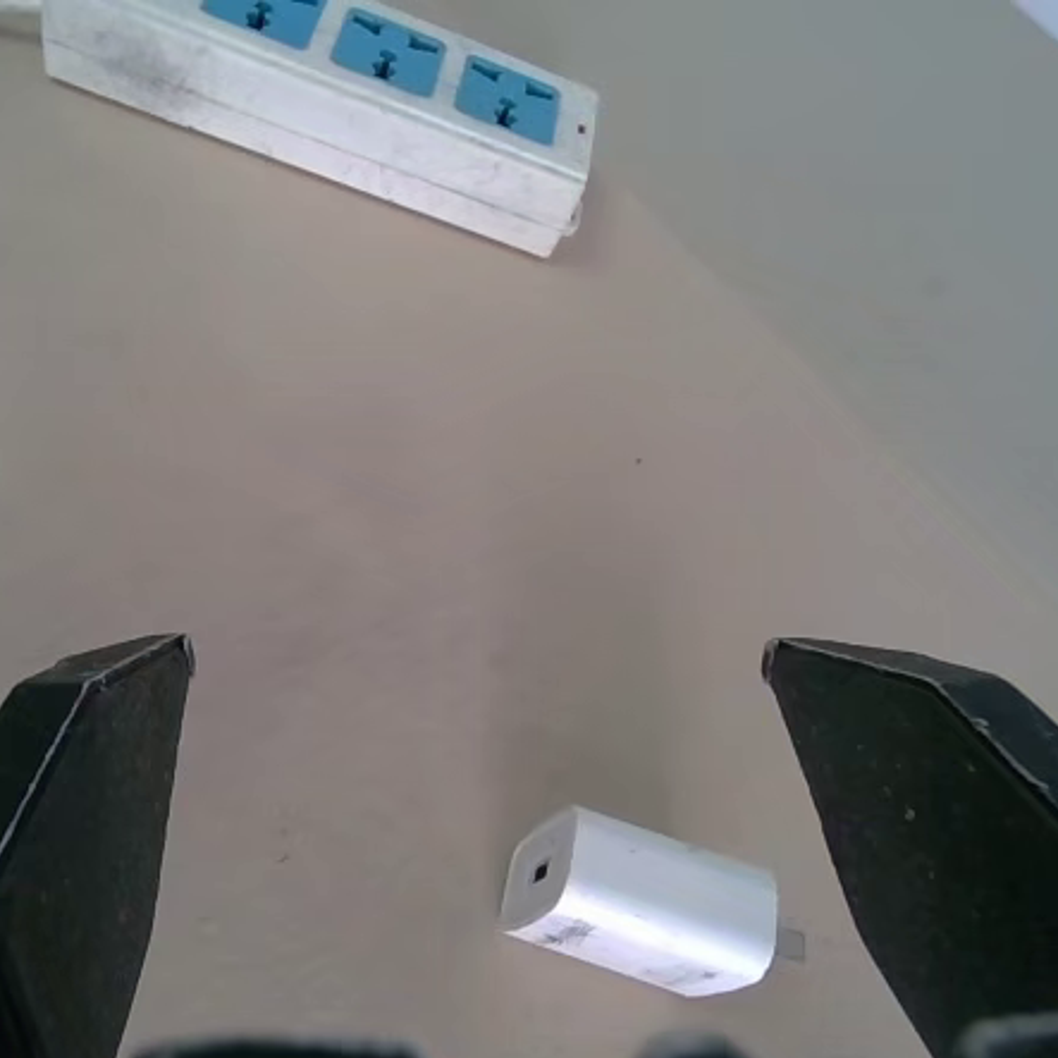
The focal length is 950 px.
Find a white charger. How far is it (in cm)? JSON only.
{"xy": [622, 896], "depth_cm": 19.7}
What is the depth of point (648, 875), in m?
0.201
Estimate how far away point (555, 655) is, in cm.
26.0
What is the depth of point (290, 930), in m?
0.203
